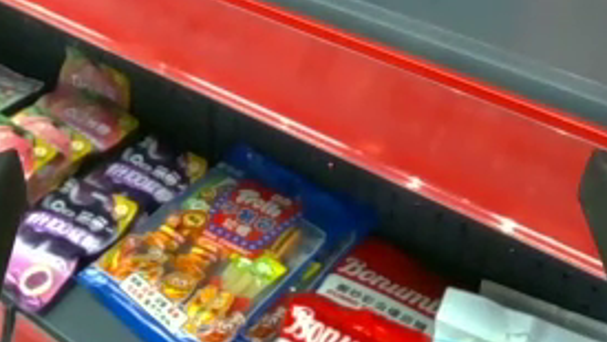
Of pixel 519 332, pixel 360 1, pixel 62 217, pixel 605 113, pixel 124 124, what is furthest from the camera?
pixel 124 124

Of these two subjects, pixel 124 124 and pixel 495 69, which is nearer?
pixel 495 69

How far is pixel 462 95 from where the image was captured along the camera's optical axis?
0.776 feet

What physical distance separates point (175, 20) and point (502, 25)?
4.78 inches

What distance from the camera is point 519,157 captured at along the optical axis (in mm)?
231

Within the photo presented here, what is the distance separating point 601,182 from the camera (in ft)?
0.434

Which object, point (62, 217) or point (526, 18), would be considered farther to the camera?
point (62, 217)

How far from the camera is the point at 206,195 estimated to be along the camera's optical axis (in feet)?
2.449

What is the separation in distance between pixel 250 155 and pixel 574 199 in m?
0.577

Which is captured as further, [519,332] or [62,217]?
[62,217]

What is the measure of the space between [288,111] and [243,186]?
1.611 feet

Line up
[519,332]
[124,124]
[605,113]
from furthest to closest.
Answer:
[124,124], [519,332], [605,113]

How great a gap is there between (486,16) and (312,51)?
6.0 centimetres

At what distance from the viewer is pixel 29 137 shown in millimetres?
799

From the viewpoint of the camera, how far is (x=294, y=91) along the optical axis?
26.7cm

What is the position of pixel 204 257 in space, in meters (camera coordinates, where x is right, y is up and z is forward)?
(-0.094, -0.082, 0.682)

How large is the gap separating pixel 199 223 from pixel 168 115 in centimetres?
19.4

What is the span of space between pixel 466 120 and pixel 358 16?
0.170 ft

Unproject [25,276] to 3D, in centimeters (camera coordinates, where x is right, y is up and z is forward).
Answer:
(-26.6, -10.2, 67.8)

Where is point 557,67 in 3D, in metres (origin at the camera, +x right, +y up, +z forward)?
(0.077, 0.031, 0.235)

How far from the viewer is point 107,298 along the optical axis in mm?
655

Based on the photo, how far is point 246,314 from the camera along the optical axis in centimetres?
63.7

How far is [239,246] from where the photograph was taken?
0.694 metres
